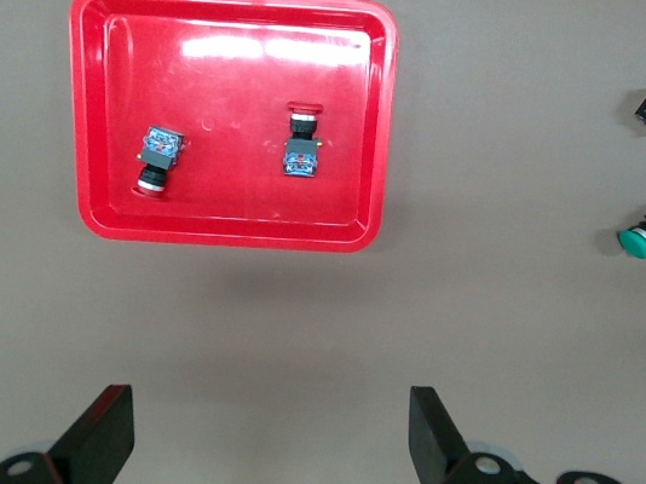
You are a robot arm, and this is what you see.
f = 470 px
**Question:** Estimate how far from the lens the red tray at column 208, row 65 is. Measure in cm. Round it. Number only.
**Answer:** 51

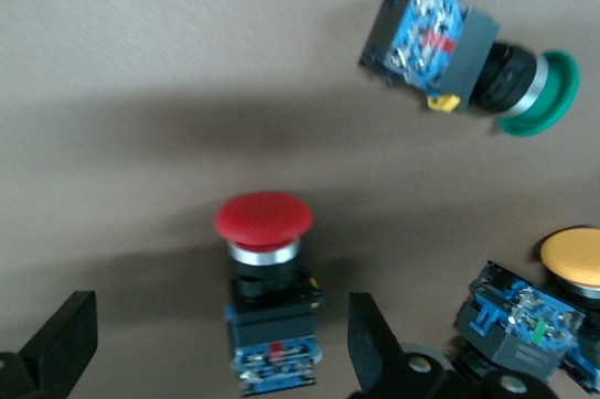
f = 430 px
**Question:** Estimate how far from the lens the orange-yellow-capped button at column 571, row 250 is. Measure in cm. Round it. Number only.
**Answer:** 20

